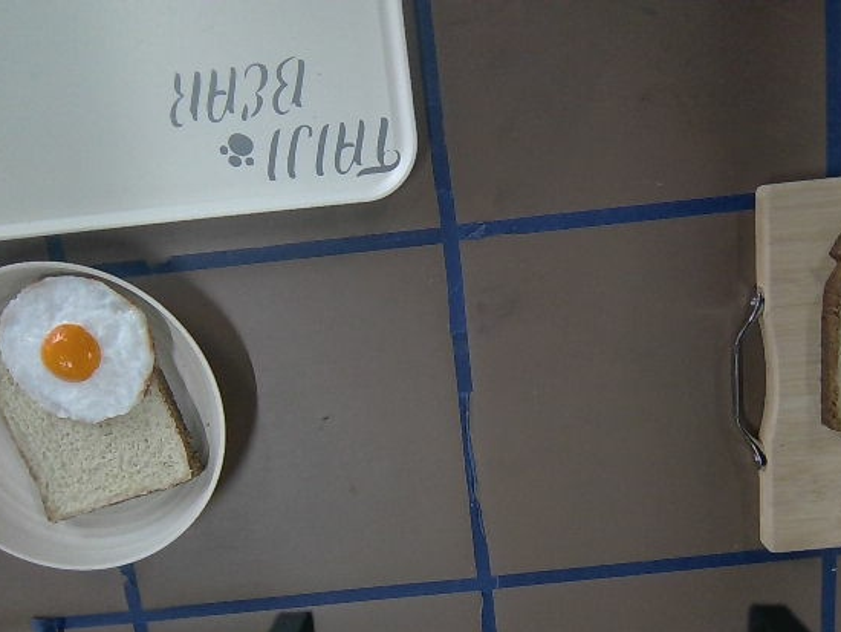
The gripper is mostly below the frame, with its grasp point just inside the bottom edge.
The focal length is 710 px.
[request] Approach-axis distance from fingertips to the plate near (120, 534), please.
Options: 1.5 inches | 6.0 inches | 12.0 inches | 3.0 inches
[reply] 12.0 inches
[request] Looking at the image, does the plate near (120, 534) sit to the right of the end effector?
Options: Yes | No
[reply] No
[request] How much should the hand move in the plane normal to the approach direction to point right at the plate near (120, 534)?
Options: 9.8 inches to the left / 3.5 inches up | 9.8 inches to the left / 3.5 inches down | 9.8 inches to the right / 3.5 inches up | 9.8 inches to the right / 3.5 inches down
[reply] 9.8 inches to the left / 3.5 inches down
